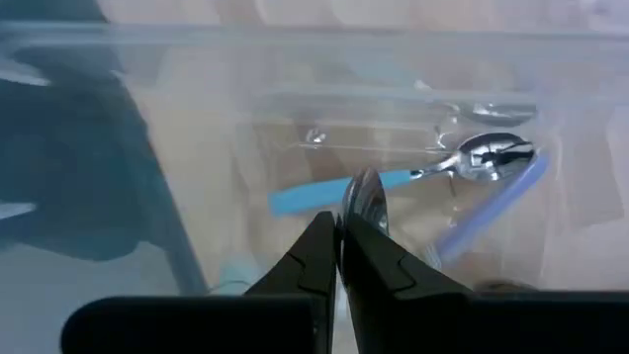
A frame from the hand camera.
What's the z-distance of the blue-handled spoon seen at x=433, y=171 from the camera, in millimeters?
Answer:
218
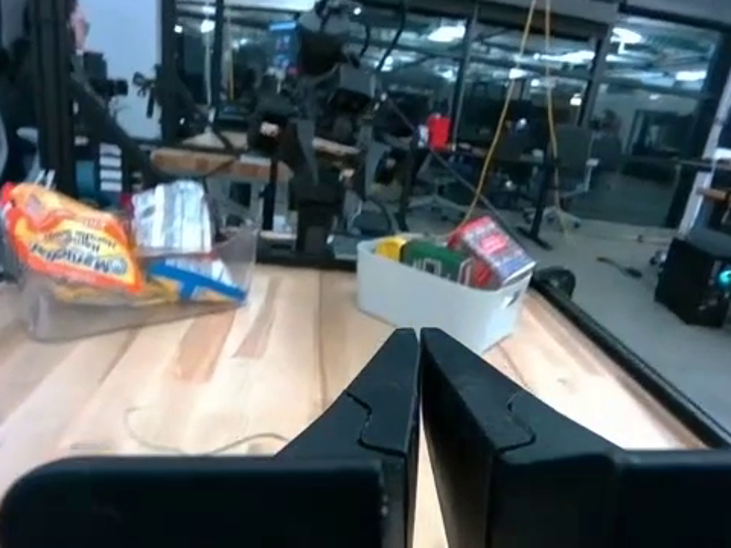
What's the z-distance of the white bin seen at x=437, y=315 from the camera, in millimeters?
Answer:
559
